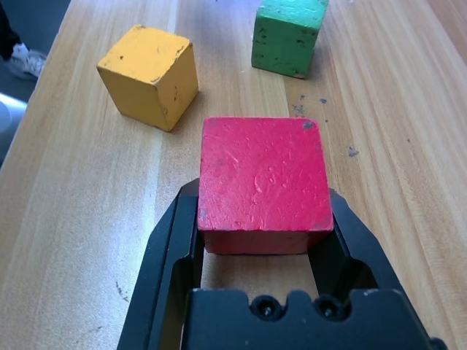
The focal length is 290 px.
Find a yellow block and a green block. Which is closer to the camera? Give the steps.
Yellow block: at (148, 71), depth ≈ 15.1 cm
Green block: at (287, 25), depth ≈ 17.3 cm
Comparison: 15.1 < 17.3
Closer: yellow block
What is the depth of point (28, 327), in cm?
12.5
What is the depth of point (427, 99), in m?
0.195
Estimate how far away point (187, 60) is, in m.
0.167
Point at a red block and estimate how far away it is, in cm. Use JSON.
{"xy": [265, 202], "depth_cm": 9.1}
